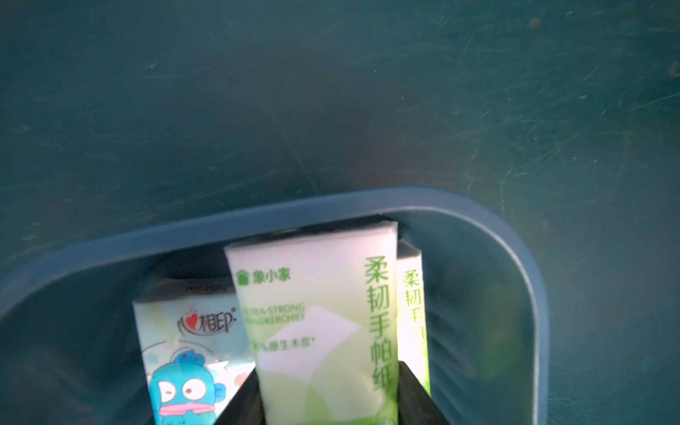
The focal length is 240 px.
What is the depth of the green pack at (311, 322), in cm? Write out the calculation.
True size ≈ 4.8 cm
Edge pixels: (244, 323), (396, 322)
Size in the image = sqrt((396 - 244)^2 + (323 - 322)^2) = 152 px
Distance from the camera = focal length * true size / size in the image = 240 * 4.8 / 152 = 7.6 cm
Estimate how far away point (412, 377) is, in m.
0.080
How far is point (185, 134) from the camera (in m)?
0.108
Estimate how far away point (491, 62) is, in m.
0.122
